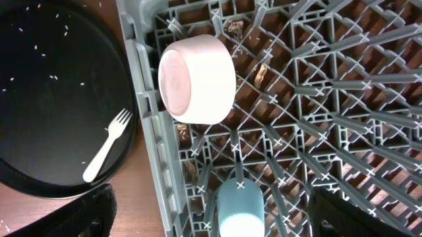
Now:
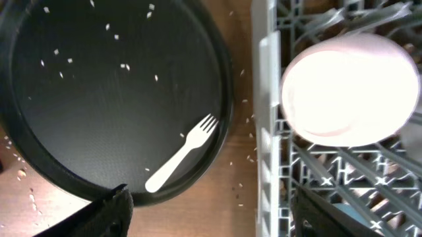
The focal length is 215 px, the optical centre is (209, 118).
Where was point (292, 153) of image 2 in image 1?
[192, 137]
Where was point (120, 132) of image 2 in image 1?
[58, 134]
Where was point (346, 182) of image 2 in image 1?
[242, 159]
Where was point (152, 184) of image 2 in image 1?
[88, 175]
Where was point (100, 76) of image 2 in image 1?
[36, 88]
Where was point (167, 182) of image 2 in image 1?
[100, 171]
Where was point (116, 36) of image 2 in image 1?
[43, 55]
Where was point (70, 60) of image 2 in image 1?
[12, 79]
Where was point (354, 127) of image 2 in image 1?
[190, 104]
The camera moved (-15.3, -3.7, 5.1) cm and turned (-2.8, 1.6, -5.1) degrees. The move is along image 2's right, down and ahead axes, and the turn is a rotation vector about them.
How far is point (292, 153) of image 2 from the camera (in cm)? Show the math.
In image 1: (192, 137)
Lens distortion: small
Corrected for the turn = (192, 137) rotated by (2.8, -1.6, 5.1) degrees = (185, 125)
Parallax in x = 185 - 292 = -107 px
Pixels from centre = 185 - 209 = -24 px
Depth = (focal length * move right - pixels from centre * move ahead) / parallax = (215 * (-15.3) - (-24) * 5.1) / (-107) = (-3289.5 - (-122.4)) / (-107) = -3167.1 / (-107) = 29.6 cm
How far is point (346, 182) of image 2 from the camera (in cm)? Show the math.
In image 1: (242, 159)
Lens distortion: small
Corrected for the turn = (242, 159) rotated by (2.8, -1.6, 5.1) degrees = (232, 151)
Parallax in x = 232 - 346 = -114 px
Pixels from centre = 232 - 209 = 23 px
Depth = (focal length * move right - pixels from centre * move ahead) / parallax = (215 * (-15.3) - 23 * 5.1) / (-114) = (-3289.5 - 117.3) / (-114) = -3406.8 / (-114) = 29.9 cm
